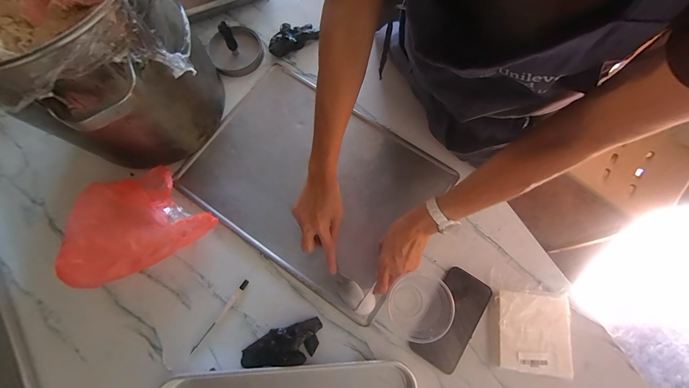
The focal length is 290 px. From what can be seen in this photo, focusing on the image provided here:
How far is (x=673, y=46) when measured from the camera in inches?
7.58

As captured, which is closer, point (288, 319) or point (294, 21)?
point (288, 319)

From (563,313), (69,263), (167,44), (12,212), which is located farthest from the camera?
(12,212)

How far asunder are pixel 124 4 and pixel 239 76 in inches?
11.96

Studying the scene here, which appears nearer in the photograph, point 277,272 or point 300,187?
point 277,272

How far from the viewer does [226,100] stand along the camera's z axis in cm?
59.1

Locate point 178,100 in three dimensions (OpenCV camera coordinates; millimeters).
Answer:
(-258, -145, 450)

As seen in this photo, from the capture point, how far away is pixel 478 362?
475 millimetres

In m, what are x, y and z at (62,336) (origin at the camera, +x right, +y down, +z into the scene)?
(-0.469, 0.236, 0.481)

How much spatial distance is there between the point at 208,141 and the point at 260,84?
16.3 cm

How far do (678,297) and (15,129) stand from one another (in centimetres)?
239.5

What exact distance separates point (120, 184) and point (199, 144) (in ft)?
0.47

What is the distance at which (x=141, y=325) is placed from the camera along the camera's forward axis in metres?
0.49

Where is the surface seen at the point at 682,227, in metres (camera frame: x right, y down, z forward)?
(1.853, 0.186, 1.592)

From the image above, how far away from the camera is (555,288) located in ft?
1.64

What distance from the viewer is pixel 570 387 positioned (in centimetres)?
47.0

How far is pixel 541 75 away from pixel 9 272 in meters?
0.83

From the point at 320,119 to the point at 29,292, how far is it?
0.59 meters

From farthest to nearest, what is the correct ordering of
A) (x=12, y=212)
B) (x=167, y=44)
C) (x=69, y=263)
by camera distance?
(x=12, y=212)
(x=69, y=263)
(x=167, y=44)

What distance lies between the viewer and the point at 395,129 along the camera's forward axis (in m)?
0.60

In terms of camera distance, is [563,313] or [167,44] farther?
[563,313]

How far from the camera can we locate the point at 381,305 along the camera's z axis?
1.625ft

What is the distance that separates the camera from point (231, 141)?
579 millimetres
